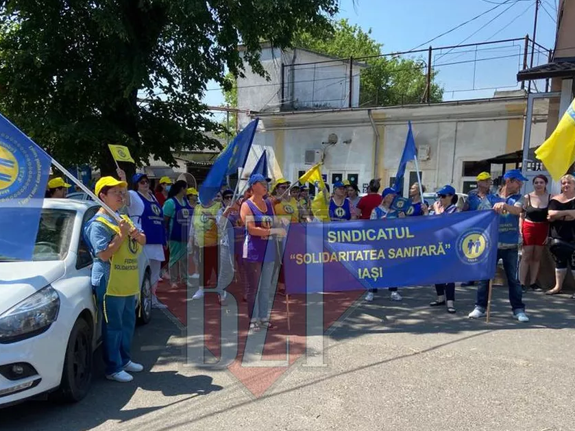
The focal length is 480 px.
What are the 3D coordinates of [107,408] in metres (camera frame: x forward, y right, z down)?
(3.84, -1.46, 1.57)

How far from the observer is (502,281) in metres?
9.12

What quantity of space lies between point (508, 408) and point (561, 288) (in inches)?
201

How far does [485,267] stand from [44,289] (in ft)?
16.9

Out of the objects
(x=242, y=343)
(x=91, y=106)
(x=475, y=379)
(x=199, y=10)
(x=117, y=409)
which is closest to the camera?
(x=117, y=409)

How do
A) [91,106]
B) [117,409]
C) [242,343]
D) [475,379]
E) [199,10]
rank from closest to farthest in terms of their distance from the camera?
[117,409], [475,379], [242,343], [199,10], [91,106]

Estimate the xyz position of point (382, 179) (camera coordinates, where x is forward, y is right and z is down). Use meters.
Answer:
(18.54, 3.55, -1.35)

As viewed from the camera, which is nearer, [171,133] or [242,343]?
[242,343]

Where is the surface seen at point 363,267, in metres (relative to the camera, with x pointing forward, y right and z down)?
(6.30, 0.97, 0.67)

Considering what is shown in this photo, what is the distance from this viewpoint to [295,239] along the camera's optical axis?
6.12 metres

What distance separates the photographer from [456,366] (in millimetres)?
4847

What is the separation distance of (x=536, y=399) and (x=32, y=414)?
13.4 feet

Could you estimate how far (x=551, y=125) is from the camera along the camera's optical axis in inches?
426

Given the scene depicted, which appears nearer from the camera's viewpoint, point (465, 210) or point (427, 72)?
point (465, 210)

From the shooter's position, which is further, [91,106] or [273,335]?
[91,106]

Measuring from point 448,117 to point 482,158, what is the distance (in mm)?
1807

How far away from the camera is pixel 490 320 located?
6.53m

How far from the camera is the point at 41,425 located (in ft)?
11.5

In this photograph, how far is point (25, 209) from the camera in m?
3.77

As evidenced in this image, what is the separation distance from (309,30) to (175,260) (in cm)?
604

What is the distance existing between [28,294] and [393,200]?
18.3ft

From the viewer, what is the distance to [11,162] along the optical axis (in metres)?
3.76

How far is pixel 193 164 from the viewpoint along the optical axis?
24.2 m
